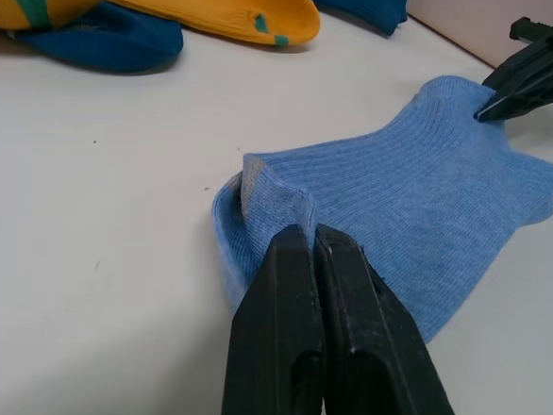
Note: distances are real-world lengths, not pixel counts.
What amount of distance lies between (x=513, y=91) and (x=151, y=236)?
20.3 centimetres

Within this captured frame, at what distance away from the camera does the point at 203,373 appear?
0.097m

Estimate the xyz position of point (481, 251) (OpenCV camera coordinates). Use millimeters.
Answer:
(76, 16, 139)

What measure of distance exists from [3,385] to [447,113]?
0.213 m

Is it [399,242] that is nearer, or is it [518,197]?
[399,242]

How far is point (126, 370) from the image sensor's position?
0.093m

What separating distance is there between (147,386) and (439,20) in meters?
0.426

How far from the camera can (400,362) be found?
57 millimetres

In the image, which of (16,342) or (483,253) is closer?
(16,342)

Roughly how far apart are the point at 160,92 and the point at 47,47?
50 mm

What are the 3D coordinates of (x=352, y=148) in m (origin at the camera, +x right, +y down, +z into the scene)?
(0.033, -0.026, 0.163)

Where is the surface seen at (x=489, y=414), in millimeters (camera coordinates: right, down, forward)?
(64, 62, 111)

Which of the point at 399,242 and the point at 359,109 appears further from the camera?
the point at 359,109

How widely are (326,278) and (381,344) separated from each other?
0.054 feet

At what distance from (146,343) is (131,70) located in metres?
0.141

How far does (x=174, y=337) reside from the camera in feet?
0.332

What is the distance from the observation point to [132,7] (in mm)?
209

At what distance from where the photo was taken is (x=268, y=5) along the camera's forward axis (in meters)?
0.259

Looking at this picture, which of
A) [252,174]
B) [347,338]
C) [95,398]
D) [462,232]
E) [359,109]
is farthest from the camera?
[359,109]

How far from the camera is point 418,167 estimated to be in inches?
6.69

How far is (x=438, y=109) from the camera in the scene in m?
0.201

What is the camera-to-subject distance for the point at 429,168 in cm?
17.1

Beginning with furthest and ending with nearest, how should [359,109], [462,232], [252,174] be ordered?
[359,109]
[462,232]
[252,174]
